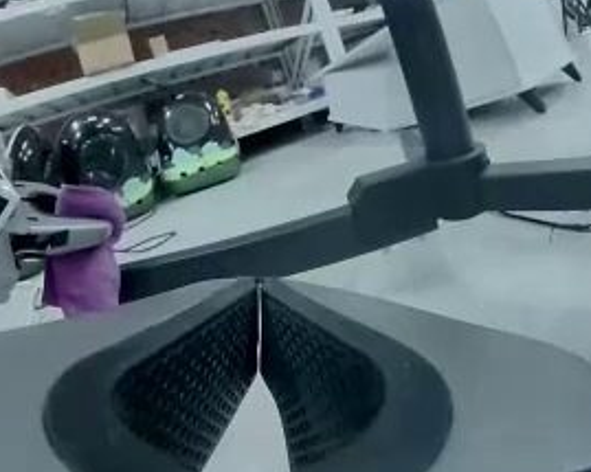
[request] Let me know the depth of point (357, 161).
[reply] About 103.1 cm.
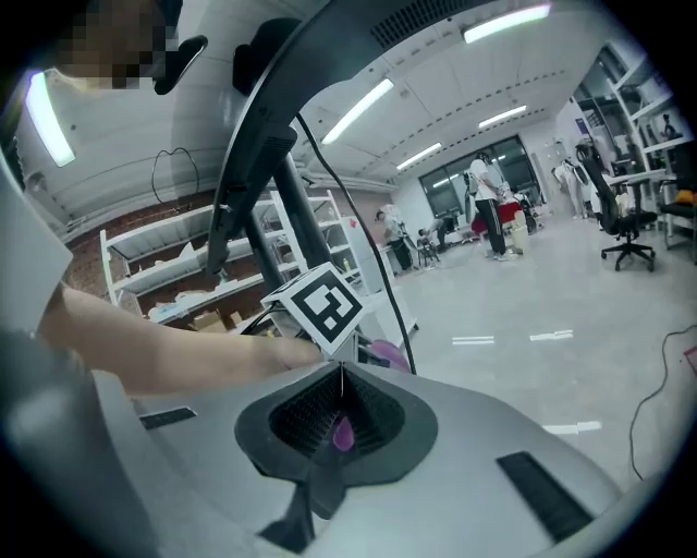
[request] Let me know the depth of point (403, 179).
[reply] About 519.2 cm.
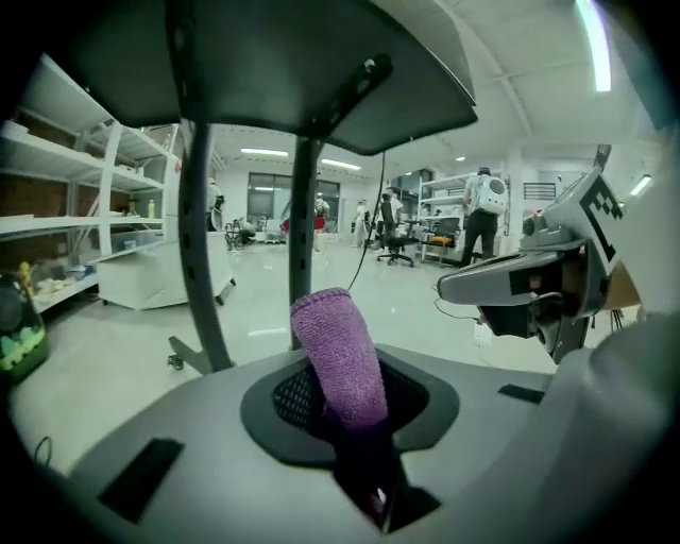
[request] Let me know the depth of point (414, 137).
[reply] About 22.0 cm.
